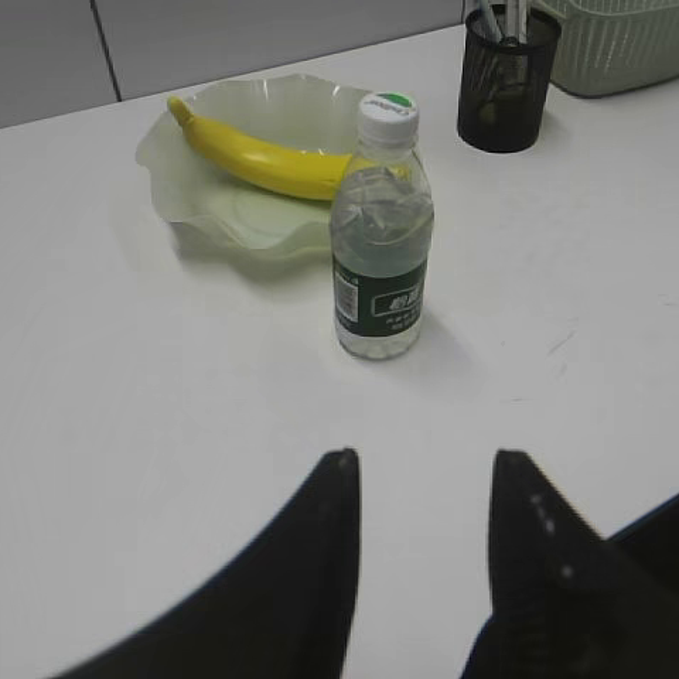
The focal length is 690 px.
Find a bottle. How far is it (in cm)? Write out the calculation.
Location: (382, 215)
Endpoints: (331, 220), (430, 231)
Size in the image = sqrt((430 - 331)**2 + (231 - 220)**2) = 100 px
True size ~ 5.6 cm
Distance = focal length * true size / size in the image = 690 * 5.6 / 100 = 38.6 cm
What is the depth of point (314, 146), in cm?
61.2
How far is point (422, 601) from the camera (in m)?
0.346
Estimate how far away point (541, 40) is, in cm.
61.6
